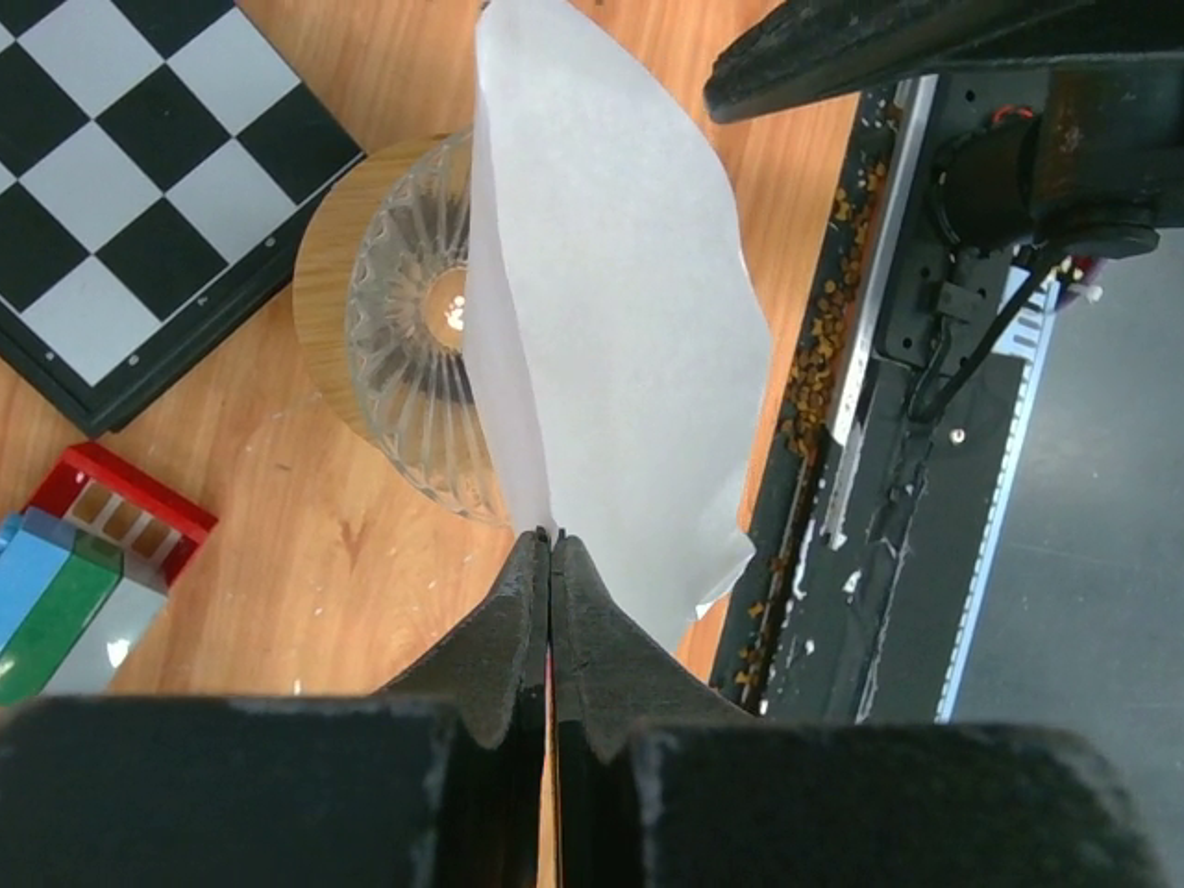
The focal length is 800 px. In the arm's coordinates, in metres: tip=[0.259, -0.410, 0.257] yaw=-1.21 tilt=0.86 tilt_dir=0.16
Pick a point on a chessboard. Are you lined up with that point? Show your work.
Chessboard: at (84, 152)
Going straight down, the gripper lands at: (434, 459)
Offset right in the image ≈ -0.137 m
Offset up in the image ≈ 0.120 m
Image right, in the arm's axes = (cos(yaw), sin(yaw)) = (cos(-1.21), sin(-1.21)) = (0.353, -0.936)
Image up, in the arm's axes = (-sin(yaw), cos(yaw)) = (0.936, 0.353)
Move = offset right * image right + offset up * image up = -0.137 * (0.353, -0.936) + 0.120 * (0.936, 0.353) = (0.064, 0.171) m
Goal = tip + move = (0.259, -0.410) + (0.064, 0.171) = (0.323, -0.239) m
Distance to move = sqrt(0.064^2 + 0.171^2) = 0.183 m
Lined up (within 0.02 m)? 0.183 >= 0.02, so no
